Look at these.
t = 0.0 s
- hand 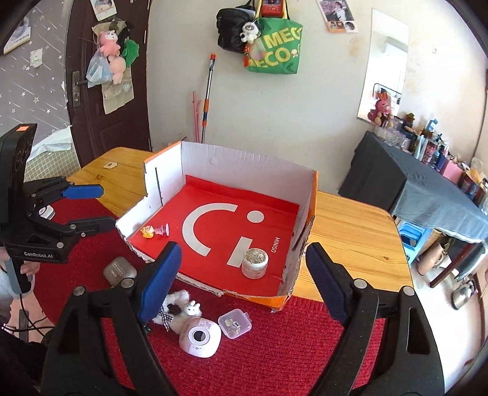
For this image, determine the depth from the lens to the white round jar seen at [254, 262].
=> 23.2 cm
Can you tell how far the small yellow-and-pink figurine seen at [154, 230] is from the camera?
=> 28.7 cm
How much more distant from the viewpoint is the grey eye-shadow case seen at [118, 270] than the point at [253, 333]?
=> 2.9 cm
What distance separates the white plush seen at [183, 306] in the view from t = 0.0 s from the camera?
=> 19.8 cm
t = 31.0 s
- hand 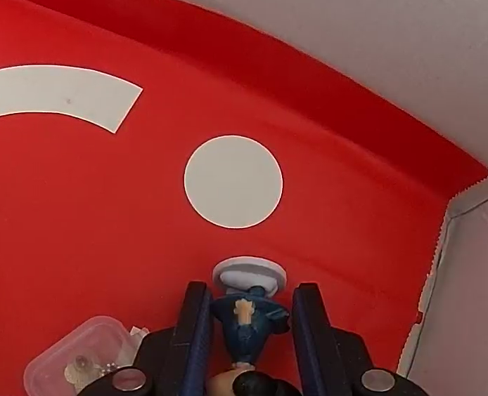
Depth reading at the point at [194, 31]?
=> 13.4 cm
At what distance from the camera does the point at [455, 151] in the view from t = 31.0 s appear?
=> 13.0 cm
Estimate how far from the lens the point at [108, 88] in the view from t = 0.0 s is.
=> 94.9 cm
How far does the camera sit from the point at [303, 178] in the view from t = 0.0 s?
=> 31.9 cm
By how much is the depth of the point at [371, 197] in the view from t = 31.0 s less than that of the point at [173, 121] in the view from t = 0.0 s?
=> 132.5 cm
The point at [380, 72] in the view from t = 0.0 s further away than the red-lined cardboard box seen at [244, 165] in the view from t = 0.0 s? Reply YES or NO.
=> YES
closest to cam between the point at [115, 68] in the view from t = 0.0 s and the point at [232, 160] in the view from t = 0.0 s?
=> the point at [232, 160] in the view from t = 0.0 s
